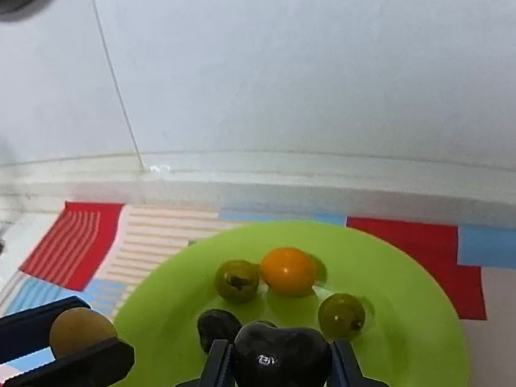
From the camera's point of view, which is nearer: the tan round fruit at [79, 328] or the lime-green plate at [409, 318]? tan round fruit
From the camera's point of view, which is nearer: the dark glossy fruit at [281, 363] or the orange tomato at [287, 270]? dark glossy fruit
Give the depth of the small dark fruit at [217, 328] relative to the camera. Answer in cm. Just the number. 21.5
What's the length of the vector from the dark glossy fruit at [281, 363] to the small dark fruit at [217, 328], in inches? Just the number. 4.6
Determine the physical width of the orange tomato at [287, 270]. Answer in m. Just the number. 0.038
